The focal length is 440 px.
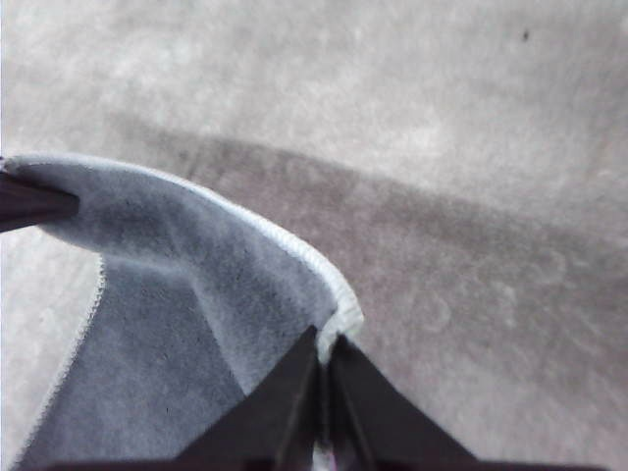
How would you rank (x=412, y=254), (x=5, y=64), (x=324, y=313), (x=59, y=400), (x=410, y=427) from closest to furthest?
(x=410, y=427) → (x=324, y=313) → (x=412, y=254) → (x=59, y=400) → (x=5, y=64)

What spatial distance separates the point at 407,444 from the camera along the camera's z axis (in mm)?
70

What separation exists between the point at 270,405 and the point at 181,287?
17.8 centimetres

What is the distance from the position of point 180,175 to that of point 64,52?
19.8 centimetres

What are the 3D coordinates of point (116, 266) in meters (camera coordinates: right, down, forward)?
(-0.129, 0.020, 0.279)

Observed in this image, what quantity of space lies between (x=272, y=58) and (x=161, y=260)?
13.5 centimetres

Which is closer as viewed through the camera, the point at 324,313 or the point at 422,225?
the point at 324,313

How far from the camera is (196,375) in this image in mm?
239

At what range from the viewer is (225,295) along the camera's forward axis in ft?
0.624

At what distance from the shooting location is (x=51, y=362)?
29.6 cm

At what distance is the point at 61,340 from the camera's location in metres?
0.296

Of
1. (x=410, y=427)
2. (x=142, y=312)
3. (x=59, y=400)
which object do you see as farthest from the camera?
(x=59, y=400)

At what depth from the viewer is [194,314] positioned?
0.242 meters

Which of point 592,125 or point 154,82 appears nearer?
point 592,125

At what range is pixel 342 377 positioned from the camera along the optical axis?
0.307 ft

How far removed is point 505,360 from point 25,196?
0.197 metres

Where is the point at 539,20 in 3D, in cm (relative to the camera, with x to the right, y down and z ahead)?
(9.4, -9.3, 19.3)

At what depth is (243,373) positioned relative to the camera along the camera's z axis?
0.632 ft

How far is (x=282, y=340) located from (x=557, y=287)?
10.6cm

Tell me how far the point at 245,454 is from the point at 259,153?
0.201m

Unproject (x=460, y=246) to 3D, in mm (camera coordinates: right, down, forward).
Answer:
(59, 5, 188)

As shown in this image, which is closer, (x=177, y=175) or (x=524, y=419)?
(x=524, y=419)

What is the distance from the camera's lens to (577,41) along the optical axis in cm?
18.4
